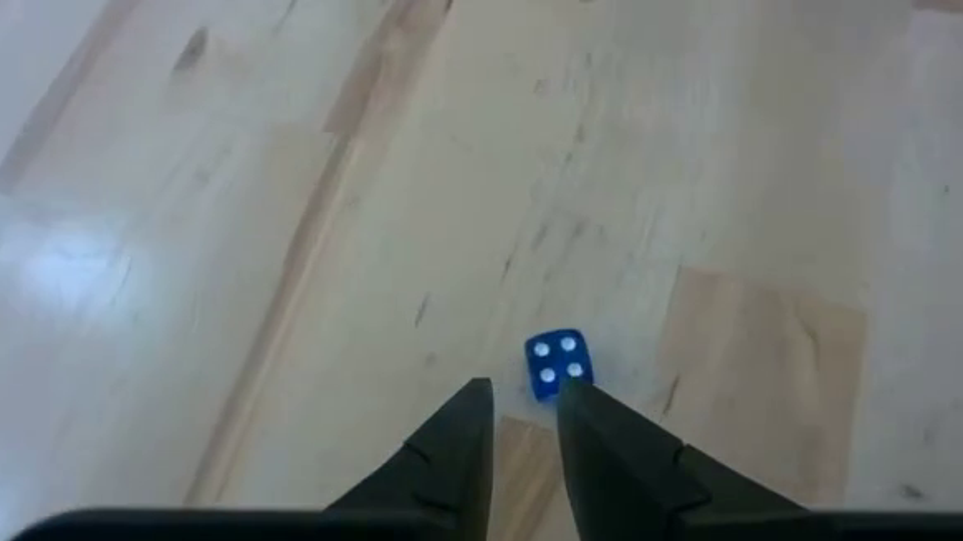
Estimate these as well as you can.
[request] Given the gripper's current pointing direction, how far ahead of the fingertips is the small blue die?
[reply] 1.8 cm.
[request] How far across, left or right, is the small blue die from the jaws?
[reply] Right: 0.8 cm.
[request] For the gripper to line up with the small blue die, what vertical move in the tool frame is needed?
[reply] Up: 0.2 cm.
